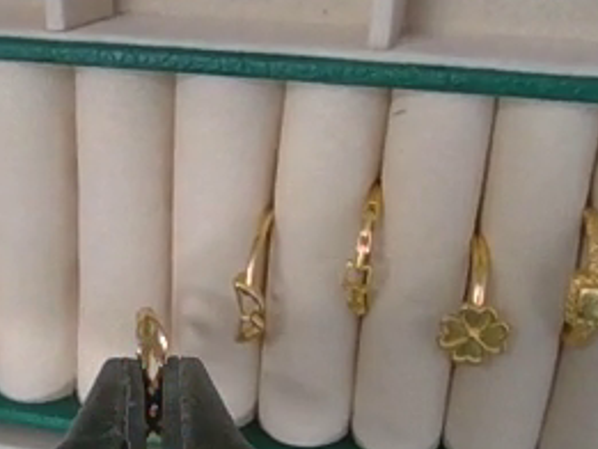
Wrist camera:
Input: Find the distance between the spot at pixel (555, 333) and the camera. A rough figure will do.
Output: 16 cm
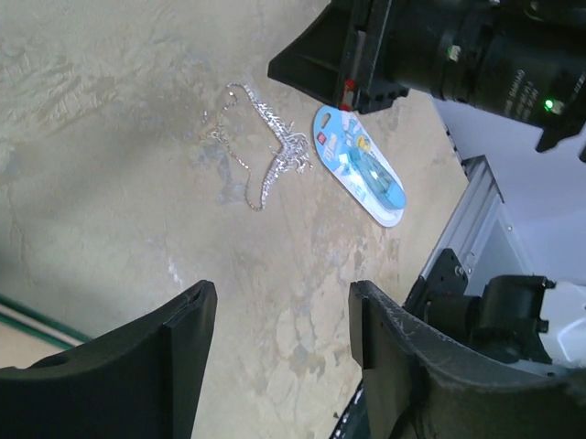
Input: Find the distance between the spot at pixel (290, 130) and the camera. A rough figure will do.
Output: 39 cm
